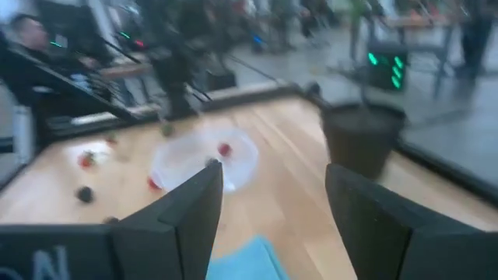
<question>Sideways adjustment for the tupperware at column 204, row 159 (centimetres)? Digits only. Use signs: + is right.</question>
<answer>-9.8</answer>
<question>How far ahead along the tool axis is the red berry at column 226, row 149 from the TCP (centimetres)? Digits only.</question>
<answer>35.6</answer>
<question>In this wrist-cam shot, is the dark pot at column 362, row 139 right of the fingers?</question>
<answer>yep</answer>
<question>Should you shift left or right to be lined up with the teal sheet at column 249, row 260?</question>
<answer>left</answer>
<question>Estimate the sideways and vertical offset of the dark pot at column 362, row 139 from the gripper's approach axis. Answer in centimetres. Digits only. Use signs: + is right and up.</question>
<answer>[13.9, -6.2]</answer>
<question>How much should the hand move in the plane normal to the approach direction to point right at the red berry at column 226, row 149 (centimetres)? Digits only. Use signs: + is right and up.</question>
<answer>[-5.6, -13.4]</answer>
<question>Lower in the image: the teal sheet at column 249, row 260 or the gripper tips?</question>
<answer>the teal sheet at column 249, row 260</answer>
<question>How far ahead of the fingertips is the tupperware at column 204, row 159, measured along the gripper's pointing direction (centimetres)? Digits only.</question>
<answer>34.6</answer>
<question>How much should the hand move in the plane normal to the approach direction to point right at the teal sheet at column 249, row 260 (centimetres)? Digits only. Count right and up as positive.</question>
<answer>[-1.1, -14.8]</answer>
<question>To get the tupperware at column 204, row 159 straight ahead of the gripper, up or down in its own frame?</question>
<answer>down</answer>
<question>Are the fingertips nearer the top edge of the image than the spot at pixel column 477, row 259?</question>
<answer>yep</answer>
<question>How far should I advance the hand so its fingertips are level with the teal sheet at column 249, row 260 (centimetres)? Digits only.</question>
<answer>10.0</answer>
